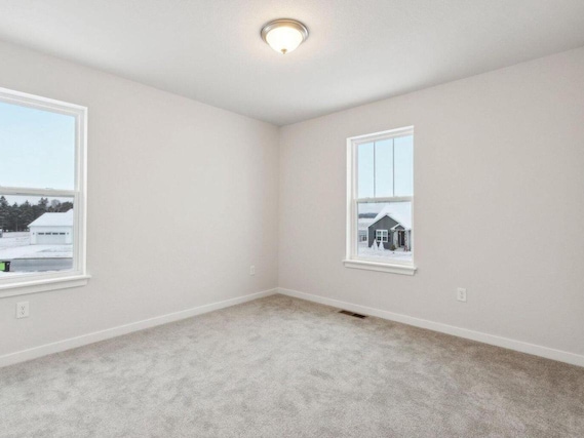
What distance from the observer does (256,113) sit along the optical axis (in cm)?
423

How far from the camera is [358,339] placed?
3104 millimetres

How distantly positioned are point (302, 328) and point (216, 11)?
2.85 m

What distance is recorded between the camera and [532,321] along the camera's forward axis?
9.28ft

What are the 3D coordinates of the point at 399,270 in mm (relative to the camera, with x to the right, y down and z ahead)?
(1170, 560, 3605)

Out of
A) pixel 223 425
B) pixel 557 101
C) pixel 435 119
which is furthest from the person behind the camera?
pixel 435 119

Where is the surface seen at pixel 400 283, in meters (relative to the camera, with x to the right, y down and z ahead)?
(1.19, 0.71, 3.62)

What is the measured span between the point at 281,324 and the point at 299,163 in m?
2.23

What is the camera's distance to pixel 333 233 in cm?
424

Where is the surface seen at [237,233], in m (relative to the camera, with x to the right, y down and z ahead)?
(-0.72, 0.19, 4.28)

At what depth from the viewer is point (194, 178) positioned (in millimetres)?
3759

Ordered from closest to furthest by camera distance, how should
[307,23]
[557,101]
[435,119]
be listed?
[307,23] → [557,101] → [435,119]

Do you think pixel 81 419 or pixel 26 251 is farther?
pixel 26 251

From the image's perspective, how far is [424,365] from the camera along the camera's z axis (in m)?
2.57

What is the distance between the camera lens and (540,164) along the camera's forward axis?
2.78 meters

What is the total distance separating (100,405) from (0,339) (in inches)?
46.8

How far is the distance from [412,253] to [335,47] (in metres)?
2.22

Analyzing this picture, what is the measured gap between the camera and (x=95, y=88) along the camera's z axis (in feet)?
9.62

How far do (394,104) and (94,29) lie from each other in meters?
2.90

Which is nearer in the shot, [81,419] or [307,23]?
[81,419]

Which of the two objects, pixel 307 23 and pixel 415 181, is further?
pixel 415 181

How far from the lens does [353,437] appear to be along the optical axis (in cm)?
174

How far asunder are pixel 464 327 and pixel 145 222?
3.32 m
